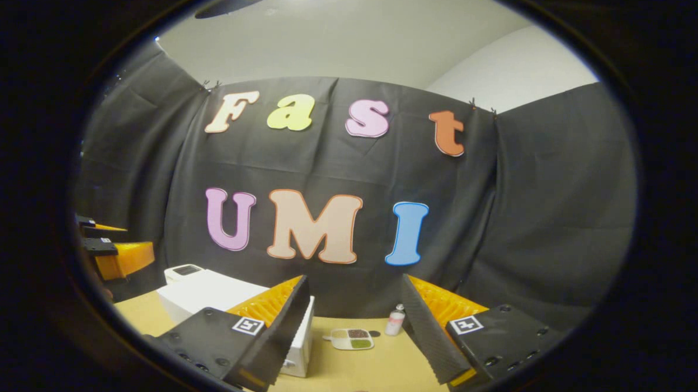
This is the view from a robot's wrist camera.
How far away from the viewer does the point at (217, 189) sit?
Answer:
Estimated at 70.5cm.
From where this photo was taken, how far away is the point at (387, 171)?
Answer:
Around 78.8cm.
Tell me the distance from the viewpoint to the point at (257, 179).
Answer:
75.7cm or so.
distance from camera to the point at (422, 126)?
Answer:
Its depth is about 81.6cm.
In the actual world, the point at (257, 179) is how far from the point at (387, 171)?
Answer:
Around 56.5cm, point to point.
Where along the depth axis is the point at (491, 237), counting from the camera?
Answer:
Its depth is about 65.0cm.
